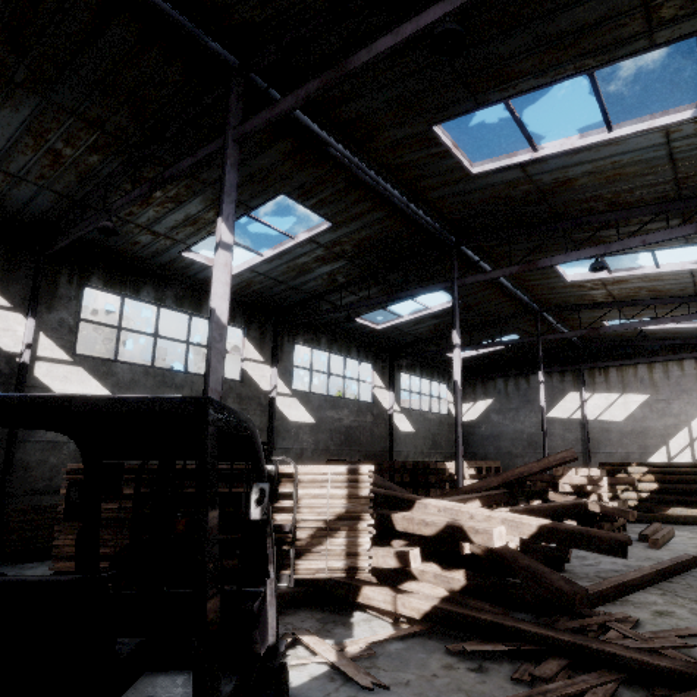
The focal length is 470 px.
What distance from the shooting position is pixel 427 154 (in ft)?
33.6

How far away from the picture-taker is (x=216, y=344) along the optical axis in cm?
727

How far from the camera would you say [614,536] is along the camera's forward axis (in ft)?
19.0

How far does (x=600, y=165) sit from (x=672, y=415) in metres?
18.6

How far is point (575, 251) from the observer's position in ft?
38.9

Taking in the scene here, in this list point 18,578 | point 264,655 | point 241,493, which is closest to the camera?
point 18,578

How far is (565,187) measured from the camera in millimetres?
10687

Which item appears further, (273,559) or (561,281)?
(561,281)

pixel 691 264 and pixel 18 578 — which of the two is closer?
pixel 18 578

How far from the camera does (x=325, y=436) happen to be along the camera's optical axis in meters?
20.4

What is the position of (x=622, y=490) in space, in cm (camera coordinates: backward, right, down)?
(-1951, 1215, 630)

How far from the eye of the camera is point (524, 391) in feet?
91.0

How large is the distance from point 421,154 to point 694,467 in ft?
59.7

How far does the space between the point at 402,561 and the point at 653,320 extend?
16122mm

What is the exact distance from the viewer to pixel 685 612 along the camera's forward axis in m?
6.13

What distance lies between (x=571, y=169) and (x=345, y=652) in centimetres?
1004

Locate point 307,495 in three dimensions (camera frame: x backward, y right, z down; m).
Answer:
(-4.24, -0.35, 1.33)

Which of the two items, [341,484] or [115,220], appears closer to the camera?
[341,484]

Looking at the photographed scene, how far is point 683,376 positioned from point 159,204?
24609 mm

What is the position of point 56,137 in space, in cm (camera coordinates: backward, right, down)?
(-1001, -571, -415)

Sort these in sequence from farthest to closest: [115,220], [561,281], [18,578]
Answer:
1. [561,281]
2. [115,220]
3. [18,578]

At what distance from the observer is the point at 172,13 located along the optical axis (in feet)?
24.6

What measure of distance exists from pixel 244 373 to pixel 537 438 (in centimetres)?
1805
